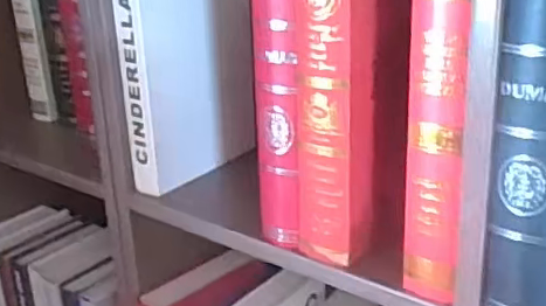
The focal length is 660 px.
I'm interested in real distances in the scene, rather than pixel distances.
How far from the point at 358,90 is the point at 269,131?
0.100 meters

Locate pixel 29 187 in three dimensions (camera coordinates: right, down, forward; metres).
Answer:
(-0.405, 0.058, 1.074)

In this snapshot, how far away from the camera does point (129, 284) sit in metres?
0.782

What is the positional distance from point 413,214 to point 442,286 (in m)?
0.061

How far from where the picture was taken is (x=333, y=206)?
0.565 metres

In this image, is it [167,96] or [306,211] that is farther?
[167,96]

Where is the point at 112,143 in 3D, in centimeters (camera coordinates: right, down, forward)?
(-17.5, -1.1, 70.8)

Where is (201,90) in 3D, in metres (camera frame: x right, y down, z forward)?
(-0.081, -0.071, 0.741)

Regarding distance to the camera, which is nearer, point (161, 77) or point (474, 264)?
point (474, 264)

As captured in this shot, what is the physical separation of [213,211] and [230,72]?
16.6 centimetres

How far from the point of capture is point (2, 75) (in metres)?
1.005

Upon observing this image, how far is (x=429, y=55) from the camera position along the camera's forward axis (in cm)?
48.9

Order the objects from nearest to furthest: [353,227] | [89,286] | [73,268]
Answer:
[353,227] → [89,286] → [73,268]

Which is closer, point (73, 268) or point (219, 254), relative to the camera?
point (219, 254)

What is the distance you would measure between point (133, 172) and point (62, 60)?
25.8cm

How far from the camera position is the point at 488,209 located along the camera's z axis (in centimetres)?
48.1

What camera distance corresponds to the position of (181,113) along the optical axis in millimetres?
720

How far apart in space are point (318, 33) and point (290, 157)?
0.120m

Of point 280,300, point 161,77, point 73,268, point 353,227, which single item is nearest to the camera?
point 353,227

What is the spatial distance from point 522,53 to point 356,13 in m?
0.129

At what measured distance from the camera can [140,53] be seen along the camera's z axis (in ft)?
2.170

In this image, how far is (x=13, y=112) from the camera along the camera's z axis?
3.408 feet

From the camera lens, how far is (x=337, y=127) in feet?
1.761
